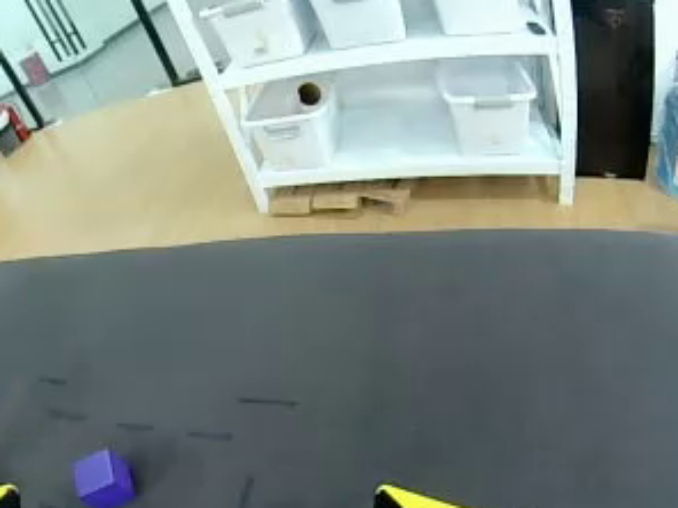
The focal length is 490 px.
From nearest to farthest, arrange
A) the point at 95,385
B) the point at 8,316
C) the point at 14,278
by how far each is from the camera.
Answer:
the point at 95,385, the point at 8,316, the point at 14,278

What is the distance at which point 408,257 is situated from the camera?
412mm

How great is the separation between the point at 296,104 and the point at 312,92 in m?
0.163

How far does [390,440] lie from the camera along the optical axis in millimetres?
288

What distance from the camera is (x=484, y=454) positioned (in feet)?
0.881

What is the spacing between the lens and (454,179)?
1.767 metres

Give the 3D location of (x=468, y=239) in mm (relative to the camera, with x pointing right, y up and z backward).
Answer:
(114, 15, -414)

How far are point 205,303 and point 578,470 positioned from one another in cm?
33.0

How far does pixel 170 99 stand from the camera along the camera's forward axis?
3.391 metres

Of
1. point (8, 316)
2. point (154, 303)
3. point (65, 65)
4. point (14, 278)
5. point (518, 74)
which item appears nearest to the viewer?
point (154, 303)

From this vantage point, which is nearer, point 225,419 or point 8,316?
point 225,419

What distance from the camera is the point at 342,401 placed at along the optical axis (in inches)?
12.46

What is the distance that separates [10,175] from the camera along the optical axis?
3292 millimetres

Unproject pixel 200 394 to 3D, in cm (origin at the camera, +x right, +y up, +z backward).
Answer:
(-10.2, -10.5, -34.0)

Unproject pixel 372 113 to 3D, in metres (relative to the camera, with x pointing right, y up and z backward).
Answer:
(0.156, 0.578, -1.945)

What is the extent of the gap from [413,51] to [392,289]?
1166 mm

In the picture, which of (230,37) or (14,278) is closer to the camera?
(14,278)

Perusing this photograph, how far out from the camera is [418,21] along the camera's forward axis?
1462 millimetres

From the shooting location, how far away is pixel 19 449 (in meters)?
0.322

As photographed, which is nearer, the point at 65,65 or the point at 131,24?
the point at 131,24

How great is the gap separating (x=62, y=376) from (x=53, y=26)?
4.333 meters

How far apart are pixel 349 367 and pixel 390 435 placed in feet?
0.209

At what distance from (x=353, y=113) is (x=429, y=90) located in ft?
1.111
